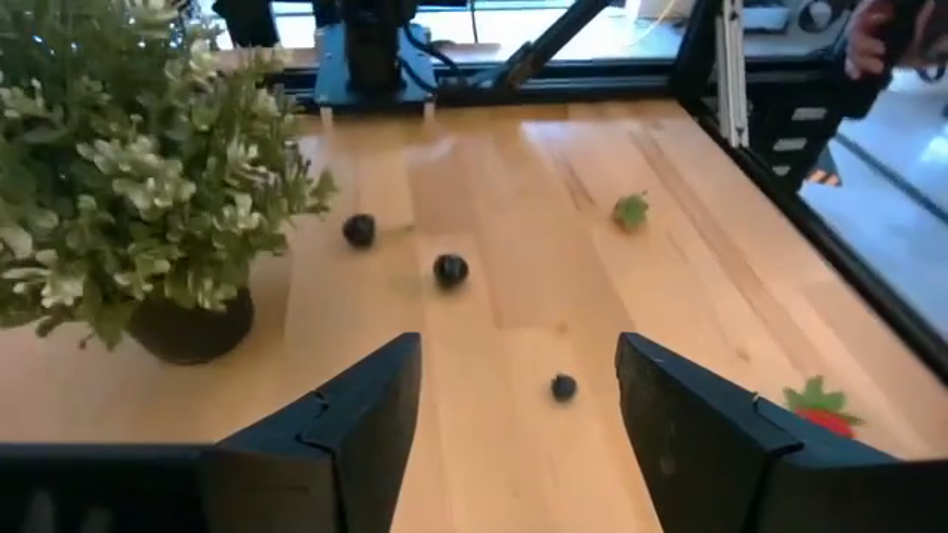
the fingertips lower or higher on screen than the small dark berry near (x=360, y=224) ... lower
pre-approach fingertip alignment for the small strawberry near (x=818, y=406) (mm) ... 189 to the right / 115 down
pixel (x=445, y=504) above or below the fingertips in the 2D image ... below
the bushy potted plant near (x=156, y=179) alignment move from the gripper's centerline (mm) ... 128 to the left / 28 up
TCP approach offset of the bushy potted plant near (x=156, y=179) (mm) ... 77
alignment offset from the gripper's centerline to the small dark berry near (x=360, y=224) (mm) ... 101 to the left / 36 down
